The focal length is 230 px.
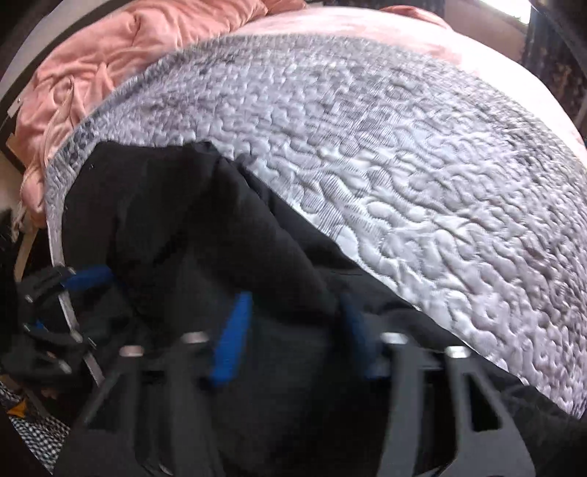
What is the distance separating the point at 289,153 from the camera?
0.661 feet

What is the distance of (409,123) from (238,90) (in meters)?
0.25

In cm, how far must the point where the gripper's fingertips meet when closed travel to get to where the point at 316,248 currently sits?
3.7

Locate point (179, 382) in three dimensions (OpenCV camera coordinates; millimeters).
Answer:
(-36, 43, 53)

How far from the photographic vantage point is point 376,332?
0.08 m

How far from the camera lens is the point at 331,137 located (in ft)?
0.64

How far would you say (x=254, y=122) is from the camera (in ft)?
0.76

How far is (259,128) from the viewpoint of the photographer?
0.22 m

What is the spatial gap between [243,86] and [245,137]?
0.15m

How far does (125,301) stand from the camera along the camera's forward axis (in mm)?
133

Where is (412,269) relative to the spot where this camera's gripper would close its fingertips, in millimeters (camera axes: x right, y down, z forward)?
(77, -19, 7)

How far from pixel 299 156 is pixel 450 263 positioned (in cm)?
15.5

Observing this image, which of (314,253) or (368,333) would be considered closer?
(368,333)

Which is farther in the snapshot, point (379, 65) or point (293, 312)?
point (379, 65)

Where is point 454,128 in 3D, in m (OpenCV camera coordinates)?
(0.174, -0.125, 0.181)

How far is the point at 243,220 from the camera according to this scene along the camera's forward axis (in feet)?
0.40

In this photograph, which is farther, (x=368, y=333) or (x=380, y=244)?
(x=380, y=244)

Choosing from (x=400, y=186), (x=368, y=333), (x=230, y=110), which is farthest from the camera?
(x=230, y=110)

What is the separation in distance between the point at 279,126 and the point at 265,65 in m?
0.20

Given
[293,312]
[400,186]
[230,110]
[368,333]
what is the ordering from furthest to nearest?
1. [230,110]
2. [400,186]
3. [293,312]
4. [368,333]

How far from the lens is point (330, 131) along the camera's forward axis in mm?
197

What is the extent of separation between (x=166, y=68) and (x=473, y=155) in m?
0.75

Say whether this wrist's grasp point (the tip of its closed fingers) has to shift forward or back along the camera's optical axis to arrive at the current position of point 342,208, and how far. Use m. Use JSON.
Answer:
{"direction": "forward", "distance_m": 0.039}

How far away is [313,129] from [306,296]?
166 mm

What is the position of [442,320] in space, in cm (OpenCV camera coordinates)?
(9.6, 5.1, 12.0)

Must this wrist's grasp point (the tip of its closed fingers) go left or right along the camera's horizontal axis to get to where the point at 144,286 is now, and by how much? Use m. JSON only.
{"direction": "left", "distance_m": 0.106}

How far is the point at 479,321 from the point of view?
11.1cm
